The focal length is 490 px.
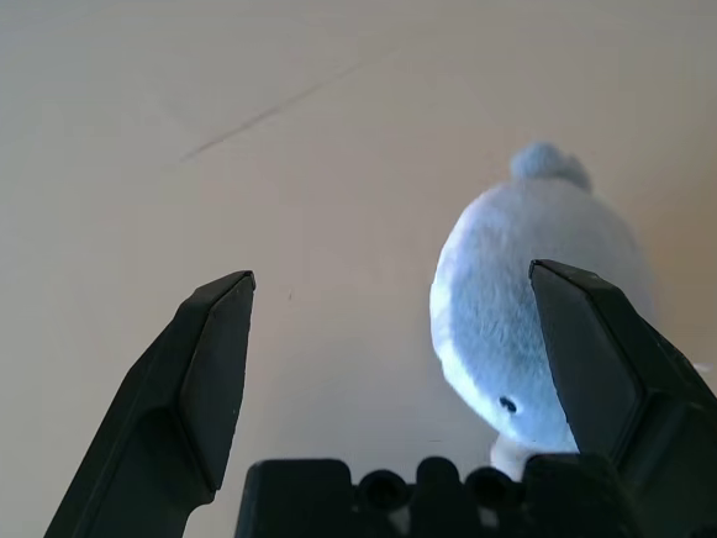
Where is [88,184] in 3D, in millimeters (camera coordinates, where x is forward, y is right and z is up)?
(323, -180, 57)

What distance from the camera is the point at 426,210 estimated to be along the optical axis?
0.810ft

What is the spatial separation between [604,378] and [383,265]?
150 mm

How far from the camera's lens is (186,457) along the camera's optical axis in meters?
0.081

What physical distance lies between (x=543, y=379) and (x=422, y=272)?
0.316 ft

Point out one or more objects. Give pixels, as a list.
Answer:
- pale pouch (496, 295)

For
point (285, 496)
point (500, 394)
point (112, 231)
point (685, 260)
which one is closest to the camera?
point (285, 496)

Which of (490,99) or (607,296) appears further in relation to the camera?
(490,99)

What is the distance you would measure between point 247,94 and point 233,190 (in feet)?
0.338

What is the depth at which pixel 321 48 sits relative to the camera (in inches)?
14.62

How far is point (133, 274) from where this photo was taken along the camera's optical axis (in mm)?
261

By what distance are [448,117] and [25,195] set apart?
28.7cm

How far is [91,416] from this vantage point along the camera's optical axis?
0.212 metres

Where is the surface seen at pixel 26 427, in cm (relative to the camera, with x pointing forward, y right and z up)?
(21.5, -14.8, -7.1)

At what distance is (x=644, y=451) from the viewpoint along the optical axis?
76 millimetres

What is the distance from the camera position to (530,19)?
0.338 m

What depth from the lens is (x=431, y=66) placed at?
1.070ft

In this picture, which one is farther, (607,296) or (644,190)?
(644,190)
